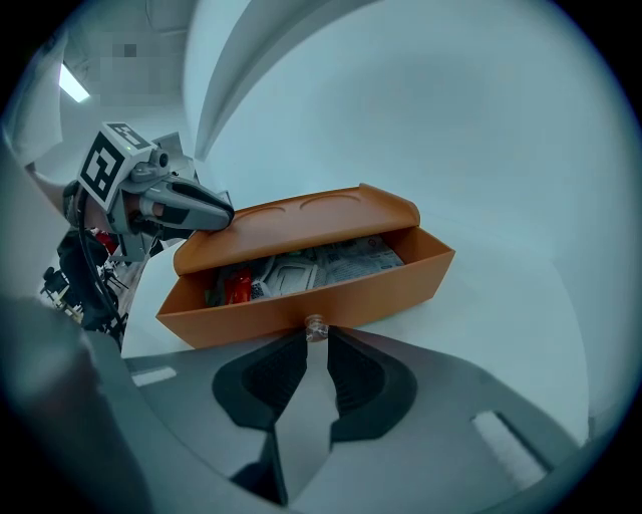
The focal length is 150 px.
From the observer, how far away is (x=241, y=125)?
709mm

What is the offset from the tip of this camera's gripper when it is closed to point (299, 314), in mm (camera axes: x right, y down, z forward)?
(-10, -8, 2)

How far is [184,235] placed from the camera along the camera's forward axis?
166 mm

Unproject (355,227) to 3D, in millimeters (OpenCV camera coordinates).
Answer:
(32, -26, 137)

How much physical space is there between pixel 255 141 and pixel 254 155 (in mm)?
95

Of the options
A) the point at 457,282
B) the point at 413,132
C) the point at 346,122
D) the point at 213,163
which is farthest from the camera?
the point at 213,163

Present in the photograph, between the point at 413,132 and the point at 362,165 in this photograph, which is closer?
the point at 413,132

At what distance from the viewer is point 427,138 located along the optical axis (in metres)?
0.233

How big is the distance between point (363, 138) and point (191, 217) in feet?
1.375

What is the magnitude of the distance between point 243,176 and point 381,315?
1310mm

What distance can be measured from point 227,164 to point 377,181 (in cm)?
149.6

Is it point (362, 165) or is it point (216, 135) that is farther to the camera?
point (216, 135)

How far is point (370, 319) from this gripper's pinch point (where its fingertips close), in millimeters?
57

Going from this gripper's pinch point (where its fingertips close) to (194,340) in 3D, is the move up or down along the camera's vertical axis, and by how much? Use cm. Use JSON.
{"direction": "down", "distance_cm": 2.8}

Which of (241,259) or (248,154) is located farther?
(248,154)

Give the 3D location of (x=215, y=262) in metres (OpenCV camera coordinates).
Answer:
(-0.100, 0.007, 0.125)

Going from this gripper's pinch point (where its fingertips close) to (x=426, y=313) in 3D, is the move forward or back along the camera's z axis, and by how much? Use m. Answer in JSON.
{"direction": "forward", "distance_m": 0.034}

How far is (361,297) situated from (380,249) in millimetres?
85

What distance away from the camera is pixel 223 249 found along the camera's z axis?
0.440 feet

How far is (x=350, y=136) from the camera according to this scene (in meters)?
0.354

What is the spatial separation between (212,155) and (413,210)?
91.20 inches

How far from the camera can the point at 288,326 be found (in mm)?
111

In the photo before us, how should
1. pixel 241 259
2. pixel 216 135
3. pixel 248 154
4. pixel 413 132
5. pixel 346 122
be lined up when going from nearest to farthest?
1. pixel 241 259
2. pixel 413 132
3. pixel 346 122
4. pixel 248 154
5. pixel 216 135

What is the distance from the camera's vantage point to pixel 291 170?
610 millimetres

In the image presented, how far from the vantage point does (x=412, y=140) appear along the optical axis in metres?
0.257

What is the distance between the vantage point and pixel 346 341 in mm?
80

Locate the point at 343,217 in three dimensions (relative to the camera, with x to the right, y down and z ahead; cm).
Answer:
(2.3, -4.0, 15.6)
